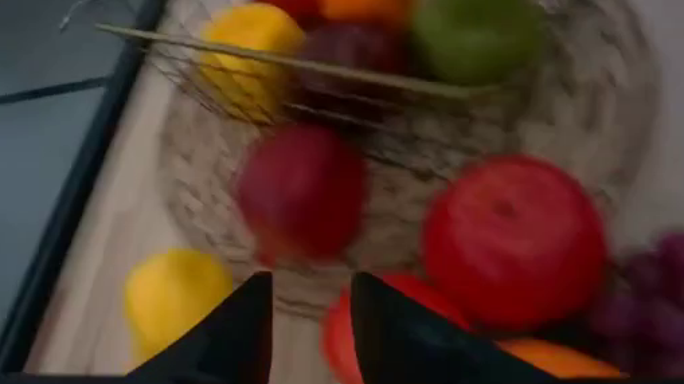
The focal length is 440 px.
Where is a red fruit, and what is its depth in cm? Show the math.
Pixel: (512, 231)
Edge pixels: (455, 182), (581, 308)
Apparent size = √((581 − 455)² + (308 − 182)²) = 178 px
Physical size ≈ 7.3 cm
Distance from the camera = focal length × physical size / apparent size = 440 × 7.3 / 178 = 18.0 cm
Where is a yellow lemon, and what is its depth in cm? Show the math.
Pixel: (178, 283)
Edge pixels: (127, 323), (217, 261)
Apparent size = √((217 − 127)² + (323 − 261)²) = 109 px
Physical size ≈ 6.3 cm
Distance from the camera = focal length × physical size / apparent size = 440 × 6.3 / 109 = 25.4 cm
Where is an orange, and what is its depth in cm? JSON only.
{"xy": [558, 359], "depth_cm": 16.8}
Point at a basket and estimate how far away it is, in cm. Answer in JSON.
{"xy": [569, 114], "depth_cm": 26.9}
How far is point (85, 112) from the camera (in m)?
1.961
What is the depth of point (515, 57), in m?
0.257
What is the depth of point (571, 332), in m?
0.190
